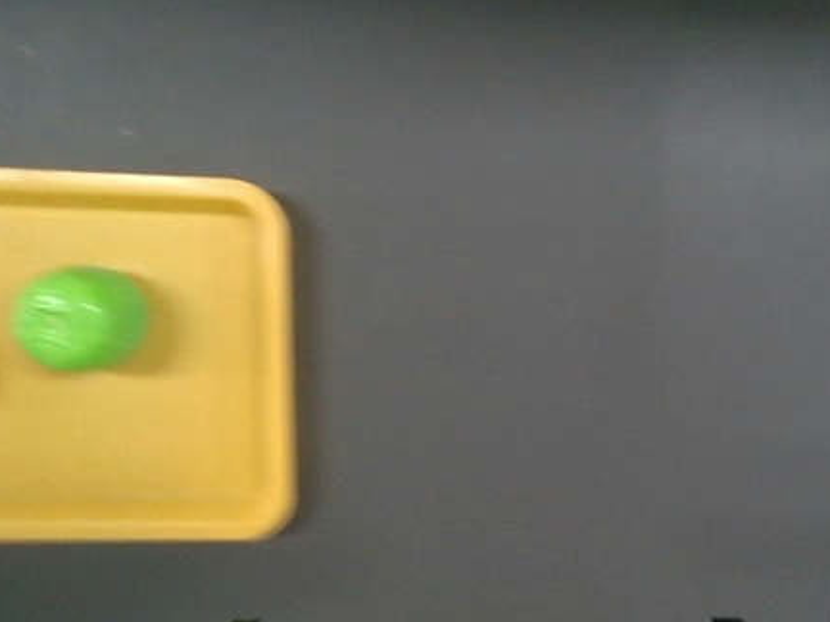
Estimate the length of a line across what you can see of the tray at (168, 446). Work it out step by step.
Real span ≈ 26.6 cm
Opposite edges: (98, 173), (98, 540)
Span in the image = 540 − 173 = 367 px
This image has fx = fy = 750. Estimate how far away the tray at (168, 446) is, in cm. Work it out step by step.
Distance from the camera = focal length × real span / span in the image = 750 × 26.6 / 367 = 54.4 cm
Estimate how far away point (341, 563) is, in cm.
59.8
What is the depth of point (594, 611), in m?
0.632
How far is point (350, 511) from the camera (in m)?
0.591
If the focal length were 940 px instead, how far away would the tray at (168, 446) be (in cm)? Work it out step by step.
Distance from the camera = focal length × real span / span in the image = 940 × 26.6 / 367 = 68.1 cm
